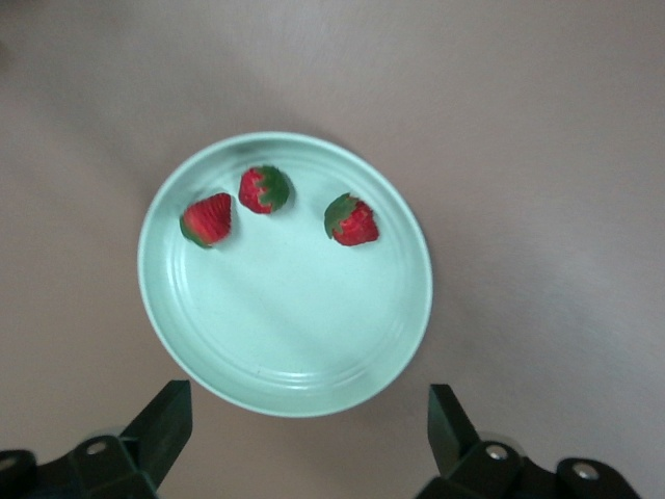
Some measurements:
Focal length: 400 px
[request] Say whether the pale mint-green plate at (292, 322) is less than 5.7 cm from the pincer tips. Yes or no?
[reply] No.
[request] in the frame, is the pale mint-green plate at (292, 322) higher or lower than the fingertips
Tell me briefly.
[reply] The pale mint-green plate at (292, 322) is higher in the frame.
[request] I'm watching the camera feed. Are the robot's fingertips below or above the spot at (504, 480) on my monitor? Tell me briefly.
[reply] The robot's fingertips appear above the spot at (504, 480) in the picture.
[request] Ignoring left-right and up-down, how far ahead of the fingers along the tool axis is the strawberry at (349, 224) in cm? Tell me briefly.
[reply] Roughly 8.5 cm ahead of the tips.
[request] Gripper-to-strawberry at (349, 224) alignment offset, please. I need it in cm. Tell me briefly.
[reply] You'd go 1.9 cm right and 7.3 cm up.
